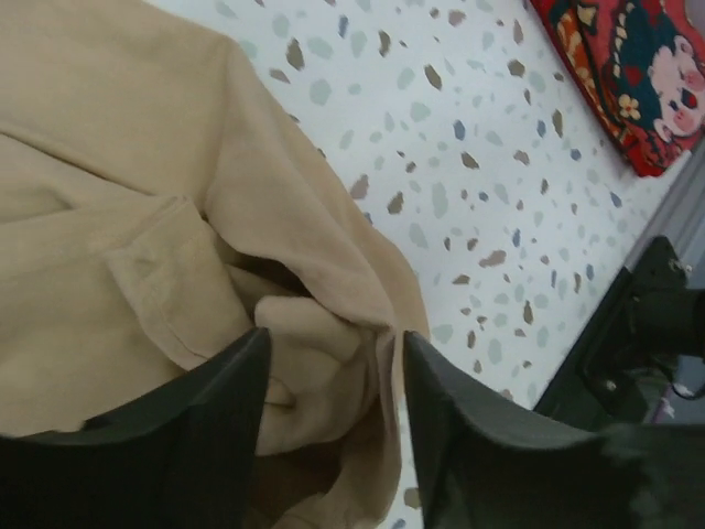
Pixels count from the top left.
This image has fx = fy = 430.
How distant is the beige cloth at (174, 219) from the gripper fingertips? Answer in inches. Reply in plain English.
roughly 3.7 inches
